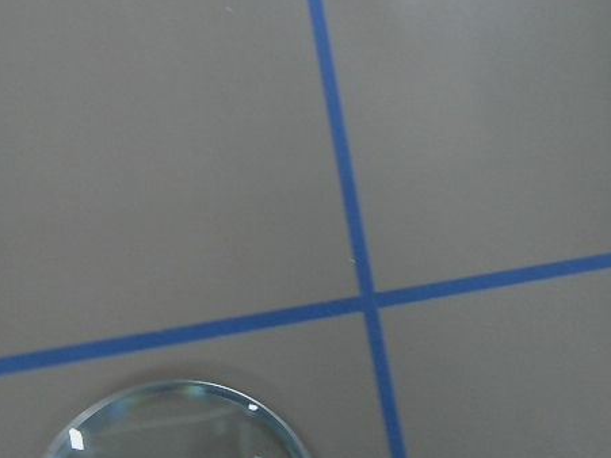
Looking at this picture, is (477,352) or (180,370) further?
(477,352)

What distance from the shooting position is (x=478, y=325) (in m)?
0.419

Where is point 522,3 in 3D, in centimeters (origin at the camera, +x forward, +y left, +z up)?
(44.8, -15.8, 16.5)

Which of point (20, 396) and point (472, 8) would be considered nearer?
point (20, 396)

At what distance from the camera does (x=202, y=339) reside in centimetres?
39.5

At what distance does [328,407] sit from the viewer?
40.1cm

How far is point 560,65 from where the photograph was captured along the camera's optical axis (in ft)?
1.466

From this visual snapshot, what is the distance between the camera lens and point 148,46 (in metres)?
0.407

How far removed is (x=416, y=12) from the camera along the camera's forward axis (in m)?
0.436

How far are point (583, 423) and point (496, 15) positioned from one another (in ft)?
0.945

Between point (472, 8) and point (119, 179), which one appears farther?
point (472, 8)

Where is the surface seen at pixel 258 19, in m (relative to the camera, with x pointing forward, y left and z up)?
(0.419, 0.032, 0.142)

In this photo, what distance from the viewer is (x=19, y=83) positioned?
1.293 feet

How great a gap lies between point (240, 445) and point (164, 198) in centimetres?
15.9

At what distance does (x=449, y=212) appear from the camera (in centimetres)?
42.5

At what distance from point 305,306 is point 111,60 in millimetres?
202

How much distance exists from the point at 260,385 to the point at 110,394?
90 millimetres

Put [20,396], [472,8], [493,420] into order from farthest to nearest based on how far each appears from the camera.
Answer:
[472,8], [493,420], [20,396]

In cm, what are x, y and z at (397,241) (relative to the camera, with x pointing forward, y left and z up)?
(41.7, -6.1, -0.8)

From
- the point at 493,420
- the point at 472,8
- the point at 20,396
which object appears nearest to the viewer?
the point at 20,396

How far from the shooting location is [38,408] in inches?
14.88

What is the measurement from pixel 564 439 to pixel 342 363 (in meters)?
0.158

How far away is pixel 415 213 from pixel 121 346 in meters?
0.205
